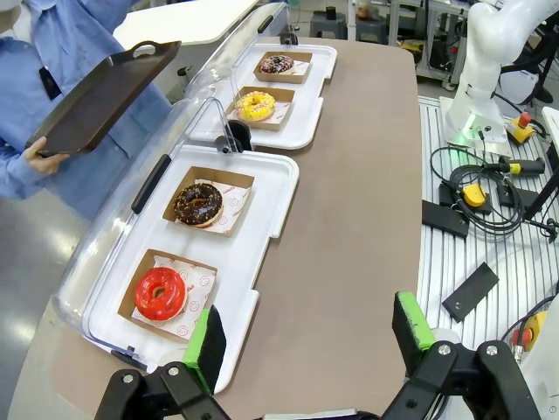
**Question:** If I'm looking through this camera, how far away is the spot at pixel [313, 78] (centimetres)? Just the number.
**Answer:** 79.3

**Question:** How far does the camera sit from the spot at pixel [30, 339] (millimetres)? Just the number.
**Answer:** 1294

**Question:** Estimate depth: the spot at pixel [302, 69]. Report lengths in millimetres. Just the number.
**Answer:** 821

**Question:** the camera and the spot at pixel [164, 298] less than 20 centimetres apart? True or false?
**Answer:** false

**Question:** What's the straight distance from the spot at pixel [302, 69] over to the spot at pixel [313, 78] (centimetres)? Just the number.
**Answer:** 5.5

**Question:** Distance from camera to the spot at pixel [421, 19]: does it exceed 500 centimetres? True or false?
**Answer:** false

